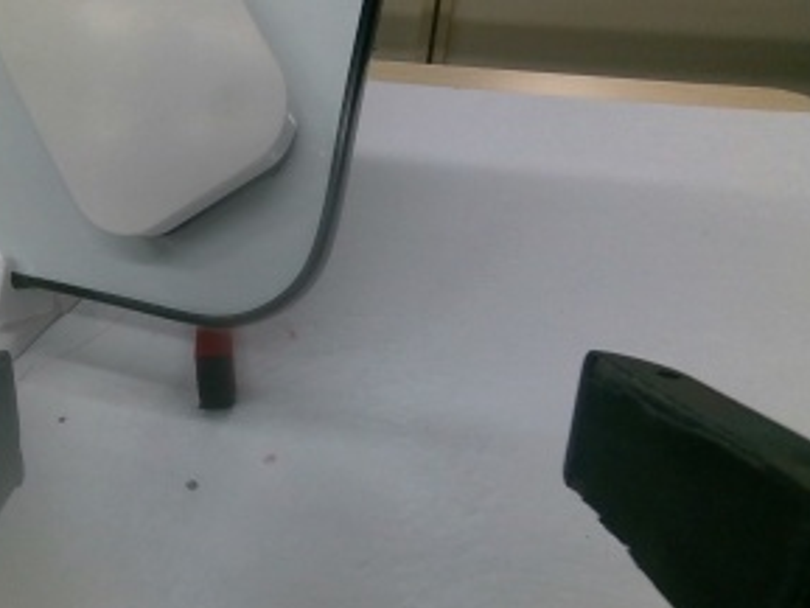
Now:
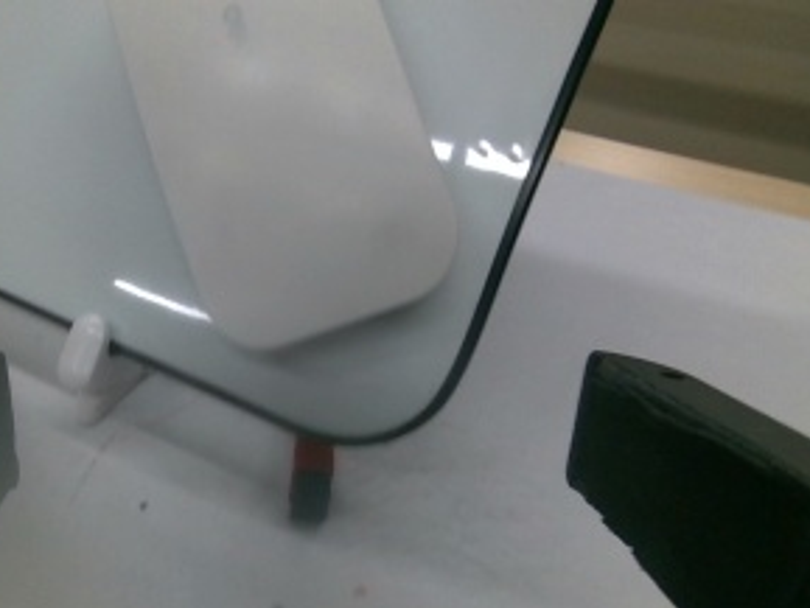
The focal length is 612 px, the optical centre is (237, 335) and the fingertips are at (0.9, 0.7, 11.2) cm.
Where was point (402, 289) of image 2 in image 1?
[248, 150]
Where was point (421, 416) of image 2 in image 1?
[300, 280]
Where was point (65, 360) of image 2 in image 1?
out of view
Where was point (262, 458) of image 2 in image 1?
[172, 364]
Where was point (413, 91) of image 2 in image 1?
out of view
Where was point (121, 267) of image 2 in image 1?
[12, 204]
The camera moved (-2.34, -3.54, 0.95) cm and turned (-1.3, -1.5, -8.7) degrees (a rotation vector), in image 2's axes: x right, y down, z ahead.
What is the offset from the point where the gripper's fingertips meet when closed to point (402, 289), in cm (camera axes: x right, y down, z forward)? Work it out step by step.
In image 1: (248, 150)
Lens distortion: small
Corrected for the turn = (248, 150) rotated by (1.3, 1.5, 8.7) degrees = (293, 140)
Parallax in y = 140 − 289 = -149 px
Pixels from centre = 140 − 335 = -195 px
Depth = (focal length × move down − pixels from centre × move ahead) ÷ parallax = (612 × (-3.54) − (-195) × 0.95) ÷ (-149) = (-2166.48 − (-185.25)) ÷ (-149) = -1981.23 ÷ (-149) = 13.3 cm
Right of the camera = (x − centre x) × depth ÷ focal length = (402 − 237) × 13.3 ÷ 612 = 3.6 cm
Down from the camera = (y − centre y) × depth ÷ focal length = (289 − 335) × 13.3 ÷ 612 = -1.0 cm
From the fingertips = (right, down, depth) − fingertips = (3.6, -1.0, 13.3) − (0.9, 0.7, 11.2) = (2.7, -1.7, 2.1) cm
Between the fingers? no
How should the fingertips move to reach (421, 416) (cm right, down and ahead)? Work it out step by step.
In image 1: (300, 280)
Lens distortion: small
Corrected for the turn = (300, 280) rotated by (1.3, 1.5, 8.7) degrees = (325, 277)
Parallax in y = 277 − 416 = -139 px
Pixels from centre = 277 − 335 = -58 px
Depth = (focal length × move down − pixels from centre × move ahead) ÷ parallax = (612 × (-3.54) − (-58) × 0.95) ÷ (-139) = (-2166.48 − (-55.1)) ÷ (-139) = -2111.38 ÷ (-139) = 15.2 cm
Right of the camera = (x − centre x) × depth ÷ focal length = (421 − 237) × 15.2 ÷ 612 = 4.6 cm
Down from the camera = (y − centre y) × depth ÷ focal length = (416 − 335) × 15.2 ÷ 612 = 2.0 cm
From the fingertips = (right, down, depth) − fingertips = (4.6, 2.0, 15.2) − (0.9, 0.7, 11.2) = (3.7, 1.3, 4.0) cm
Between the fingers? no
